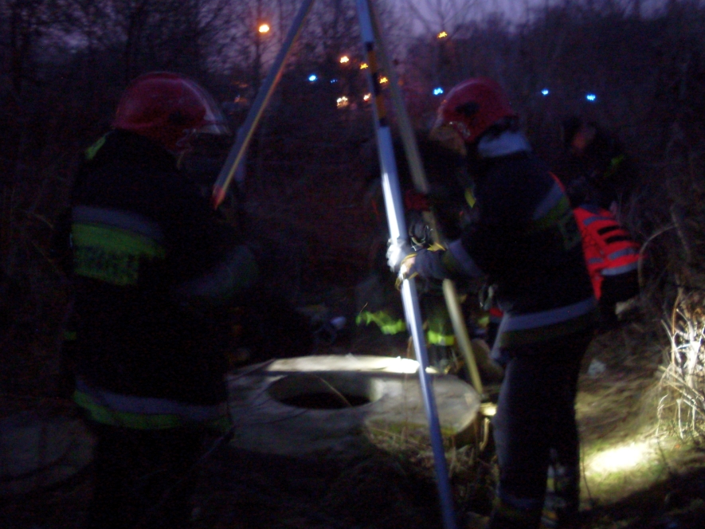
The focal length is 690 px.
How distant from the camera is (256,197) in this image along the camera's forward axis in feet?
29.7

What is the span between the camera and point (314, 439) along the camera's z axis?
3.43m

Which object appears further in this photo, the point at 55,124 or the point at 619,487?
the point at 55,124

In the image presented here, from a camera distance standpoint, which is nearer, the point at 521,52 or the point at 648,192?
the point at 648,192

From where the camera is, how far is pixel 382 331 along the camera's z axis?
657 cm

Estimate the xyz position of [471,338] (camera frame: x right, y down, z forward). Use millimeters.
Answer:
(977, 602, 5657)

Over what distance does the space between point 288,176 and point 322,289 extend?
2.00 m

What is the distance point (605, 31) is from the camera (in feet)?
41.9

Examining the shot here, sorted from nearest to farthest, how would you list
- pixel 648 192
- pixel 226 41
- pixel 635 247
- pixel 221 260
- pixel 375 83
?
pixel 221 260
pixel 375 83
pixel 635 247
pixel 648 192
pixel 226 41

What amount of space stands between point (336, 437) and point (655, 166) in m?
3.16

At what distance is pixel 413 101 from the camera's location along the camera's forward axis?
10745mm

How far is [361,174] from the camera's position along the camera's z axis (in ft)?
32.0

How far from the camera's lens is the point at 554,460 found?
317cm

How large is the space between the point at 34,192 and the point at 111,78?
2845 mm

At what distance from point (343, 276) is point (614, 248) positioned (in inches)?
191

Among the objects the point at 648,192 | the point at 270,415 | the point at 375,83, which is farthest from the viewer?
the point at 648,192

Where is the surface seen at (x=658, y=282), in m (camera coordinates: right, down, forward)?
(2.19, 0.13, 4.94)

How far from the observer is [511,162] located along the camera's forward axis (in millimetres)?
2706

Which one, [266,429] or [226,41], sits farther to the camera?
[226,41]

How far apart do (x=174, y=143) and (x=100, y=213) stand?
1.24 feet

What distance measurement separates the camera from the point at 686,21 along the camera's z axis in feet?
33.3

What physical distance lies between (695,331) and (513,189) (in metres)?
1.80

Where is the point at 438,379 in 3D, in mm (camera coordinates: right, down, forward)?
(526, 703, 4234)
